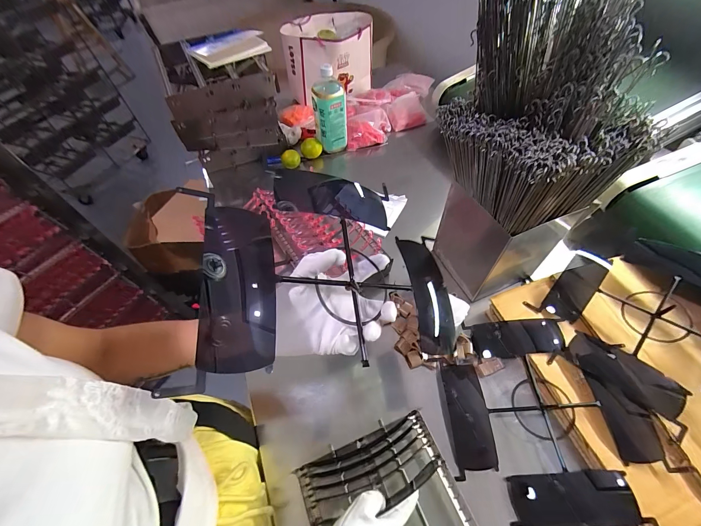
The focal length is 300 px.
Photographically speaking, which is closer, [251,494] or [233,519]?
[233,519]

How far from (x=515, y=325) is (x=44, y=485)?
0.67 m

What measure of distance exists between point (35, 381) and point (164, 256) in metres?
1.11

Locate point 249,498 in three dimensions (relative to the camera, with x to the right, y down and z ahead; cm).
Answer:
(-12.0, 28.1, 35.7)

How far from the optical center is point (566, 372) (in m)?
0.49

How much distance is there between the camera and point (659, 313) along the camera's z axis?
484 mm

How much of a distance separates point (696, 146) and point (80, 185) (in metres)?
3.09

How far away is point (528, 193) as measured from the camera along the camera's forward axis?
379mm

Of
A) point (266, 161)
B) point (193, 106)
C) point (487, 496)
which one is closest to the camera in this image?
point (487, 496)

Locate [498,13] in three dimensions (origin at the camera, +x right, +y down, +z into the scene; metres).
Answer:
(0.188, -0.317, 0.380)

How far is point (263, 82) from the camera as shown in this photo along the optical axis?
73.1 centimetres

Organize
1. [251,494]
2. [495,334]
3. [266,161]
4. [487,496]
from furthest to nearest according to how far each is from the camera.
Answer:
1. [266,161]
2. [495,334]
3. [487,496]
4. [251,494]

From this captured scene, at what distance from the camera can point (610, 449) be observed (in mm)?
434

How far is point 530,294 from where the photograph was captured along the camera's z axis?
0.58 metres

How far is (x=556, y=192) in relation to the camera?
38.8 cm

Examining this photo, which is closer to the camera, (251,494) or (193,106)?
(251,494)

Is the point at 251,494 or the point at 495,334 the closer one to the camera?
the point at 251,494

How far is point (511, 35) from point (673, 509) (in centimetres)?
66.1

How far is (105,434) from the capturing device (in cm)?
18.6

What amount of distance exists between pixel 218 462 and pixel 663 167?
0.94 meters

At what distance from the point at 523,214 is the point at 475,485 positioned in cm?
39.7

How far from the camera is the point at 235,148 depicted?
84.8 centimetres

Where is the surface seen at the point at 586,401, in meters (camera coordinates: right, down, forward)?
(0.369, 0.217, 0.467)
